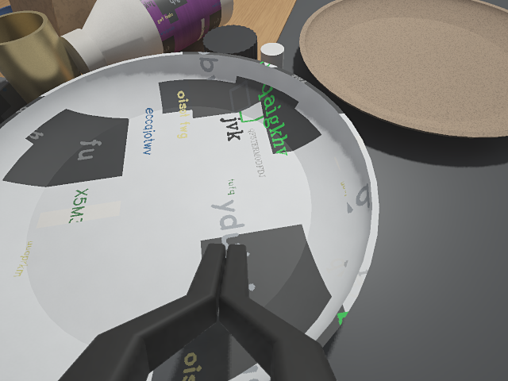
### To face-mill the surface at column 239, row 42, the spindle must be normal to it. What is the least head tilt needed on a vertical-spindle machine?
0°

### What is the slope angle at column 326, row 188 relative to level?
34°

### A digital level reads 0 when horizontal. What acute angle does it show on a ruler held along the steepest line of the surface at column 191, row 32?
74°

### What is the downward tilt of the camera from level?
56°

